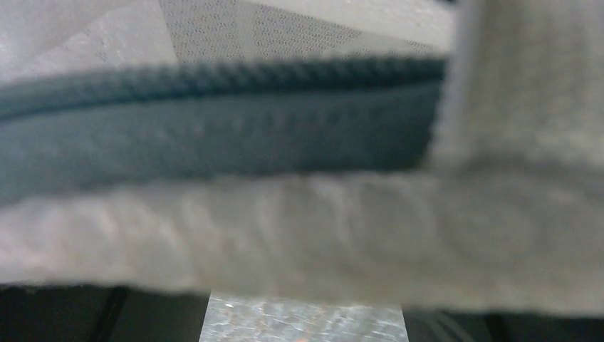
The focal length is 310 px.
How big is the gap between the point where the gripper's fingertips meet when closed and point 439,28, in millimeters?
98

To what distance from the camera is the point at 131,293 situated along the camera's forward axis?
7.1cm

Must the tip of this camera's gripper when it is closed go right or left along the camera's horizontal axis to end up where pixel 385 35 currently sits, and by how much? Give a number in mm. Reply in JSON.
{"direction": "right", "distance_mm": 34}

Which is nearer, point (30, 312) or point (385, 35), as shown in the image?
point (30, 312)

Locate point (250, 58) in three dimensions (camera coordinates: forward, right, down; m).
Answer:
(0.127, -0.023, -0.047)

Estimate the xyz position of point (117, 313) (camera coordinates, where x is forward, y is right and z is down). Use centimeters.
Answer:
(6.8, -4.2, 3.1)

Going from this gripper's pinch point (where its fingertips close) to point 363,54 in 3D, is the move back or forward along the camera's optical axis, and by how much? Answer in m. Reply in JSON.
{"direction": "back", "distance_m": 0.021}

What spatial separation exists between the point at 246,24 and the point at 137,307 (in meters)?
0.104

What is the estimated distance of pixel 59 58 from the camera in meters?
0.125

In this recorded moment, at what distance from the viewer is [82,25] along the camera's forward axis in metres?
0.119

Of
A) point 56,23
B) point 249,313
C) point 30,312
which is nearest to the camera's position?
point 30,312

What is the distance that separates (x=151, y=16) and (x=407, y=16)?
0.100 metres

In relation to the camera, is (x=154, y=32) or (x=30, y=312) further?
(x=154, y=32)

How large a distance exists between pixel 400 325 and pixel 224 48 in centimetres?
20.4

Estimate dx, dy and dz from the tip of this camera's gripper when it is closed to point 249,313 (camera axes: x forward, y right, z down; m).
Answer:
(0.060, -0.037, 0.078)

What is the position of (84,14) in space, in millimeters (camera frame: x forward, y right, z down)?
(117, -85, -60)

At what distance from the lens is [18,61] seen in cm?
12.5

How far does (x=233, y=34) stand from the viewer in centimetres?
12.3

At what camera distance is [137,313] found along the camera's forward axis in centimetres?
7.5

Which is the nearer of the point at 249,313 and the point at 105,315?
the point at 105,315

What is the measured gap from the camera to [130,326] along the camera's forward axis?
71 mm

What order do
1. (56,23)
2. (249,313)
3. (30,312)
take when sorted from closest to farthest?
1. (30,312)
2. (56,23)
3. (249,313)

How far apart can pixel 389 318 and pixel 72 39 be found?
9.08 inches

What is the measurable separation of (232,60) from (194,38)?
0.66 inches

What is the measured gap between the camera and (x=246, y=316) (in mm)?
211

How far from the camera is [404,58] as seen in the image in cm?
12.7

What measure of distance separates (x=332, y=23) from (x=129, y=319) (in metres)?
0.119
